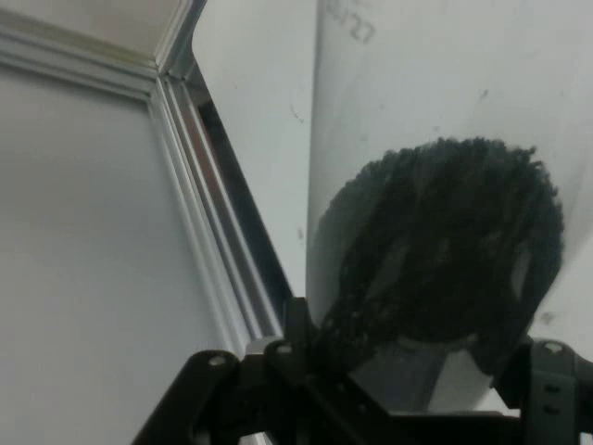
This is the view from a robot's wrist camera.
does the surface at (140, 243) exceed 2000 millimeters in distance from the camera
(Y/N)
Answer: N
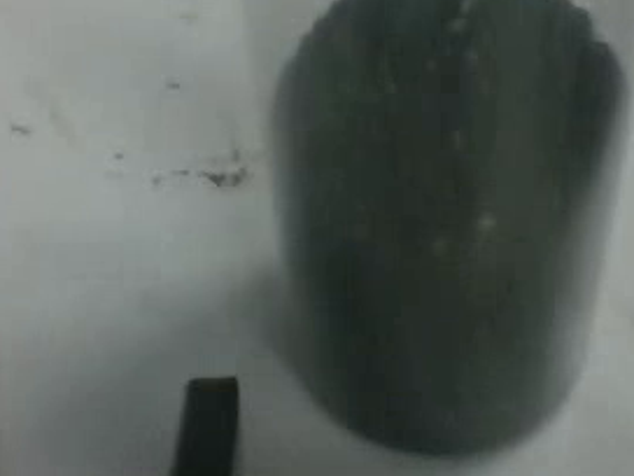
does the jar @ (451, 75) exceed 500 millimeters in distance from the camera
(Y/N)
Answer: N
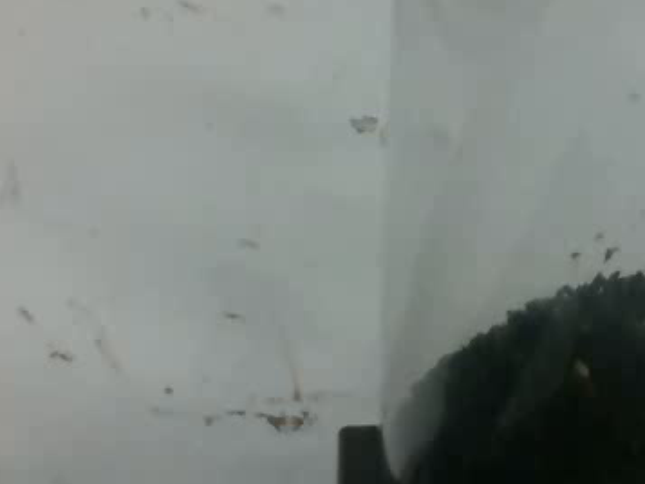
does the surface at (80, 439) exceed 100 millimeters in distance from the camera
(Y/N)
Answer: Y
